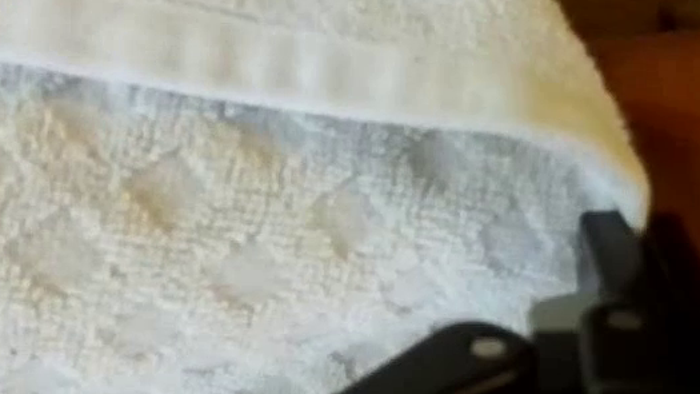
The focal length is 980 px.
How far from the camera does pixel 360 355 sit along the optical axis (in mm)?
219

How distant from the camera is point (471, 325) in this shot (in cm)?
12.3

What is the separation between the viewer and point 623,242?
15.1 centimetres

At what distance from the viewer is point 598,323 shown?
0.125m

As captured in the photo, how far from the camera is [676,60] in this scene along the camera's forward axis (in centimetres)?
86.5

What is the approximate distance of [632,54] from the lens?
86.0cm

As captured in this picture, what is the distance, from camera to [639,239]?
0.152 metres

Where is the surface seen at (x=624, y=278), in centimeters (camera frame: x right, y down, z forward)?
(4.0, 1.2, 13.9)

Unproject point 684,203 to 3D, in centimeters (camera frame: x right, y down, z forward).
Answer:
(23.2, 0.5, 66.0)

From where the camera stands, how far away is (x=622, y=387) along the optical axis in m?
0.104

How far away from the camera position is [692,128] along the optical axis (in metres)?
0.670
